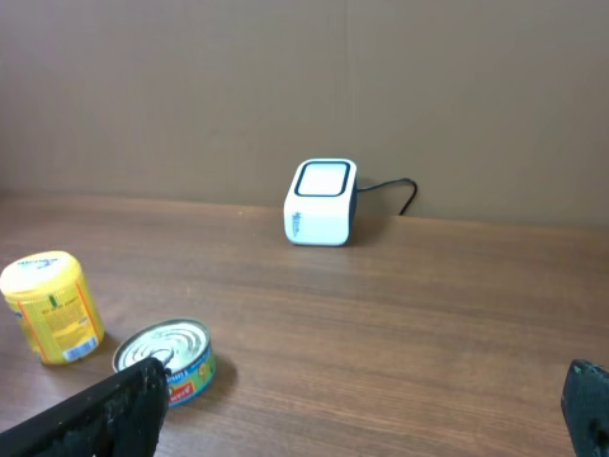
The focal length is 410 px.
Give an estimate of the overall length of the tin can @ (43, 286). Measure in inches. Roughly is fine. Leave out the unit.

4

